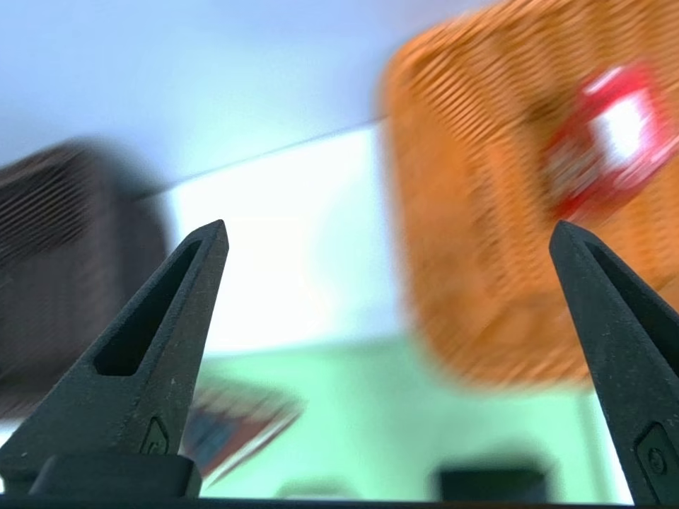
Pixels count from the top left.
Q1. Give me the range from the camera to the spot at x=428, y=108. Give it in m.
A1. It's 0.279 meters away.

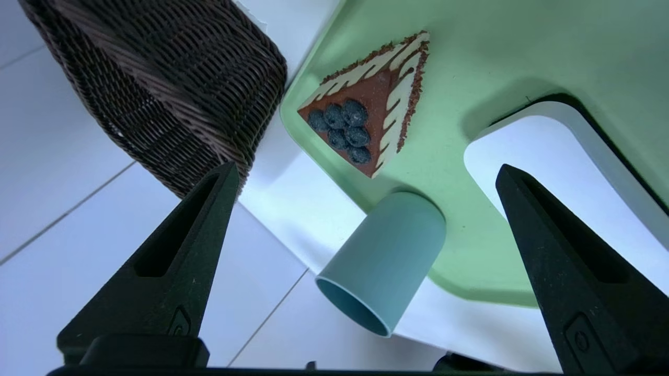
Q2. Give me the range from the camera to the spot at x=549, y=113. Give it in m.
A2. It's 0.144 meters away.

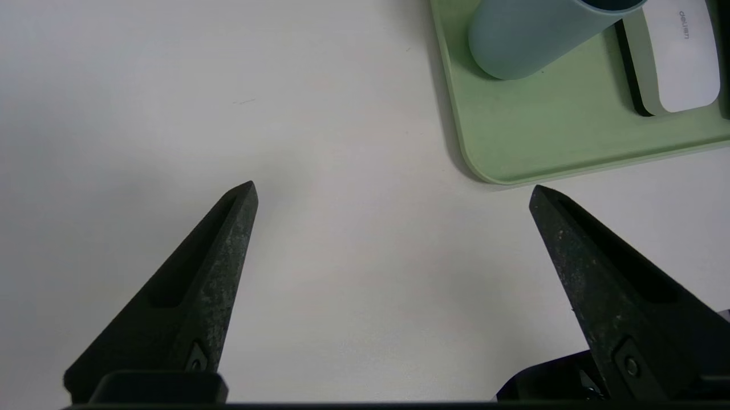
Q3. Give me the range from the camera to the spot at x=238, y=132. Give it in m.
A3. It's 0.260 meters away.

